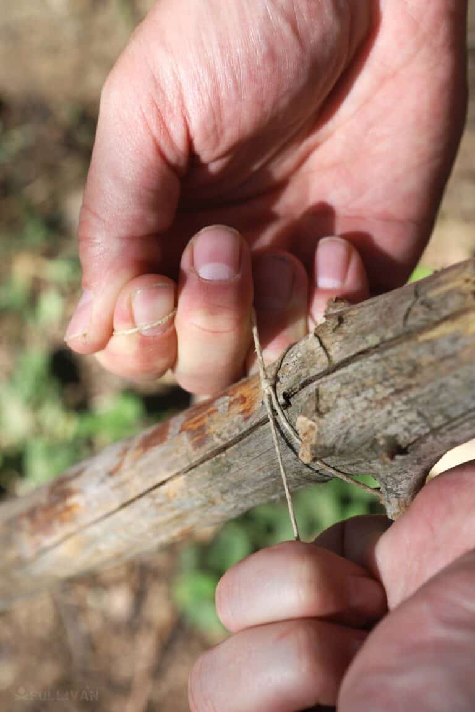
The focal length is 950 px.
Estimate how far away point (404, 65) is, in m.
0.300
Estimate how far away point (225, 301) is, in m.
0.265
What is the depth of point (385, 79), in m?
0.302
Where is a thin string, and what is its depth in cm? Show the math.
Position in the image: (271, 418)
Opposite edges: (252, 316), (297, 540)
Size in the image = sqrt((297 - 252)^2 + (540 - 316)^2) = 228 px
Physical size ≈ 5.4 cm
Distance from the camera = focal length * physical size / size in the image = 950 * 5.4 / 228 = 22.5 cm
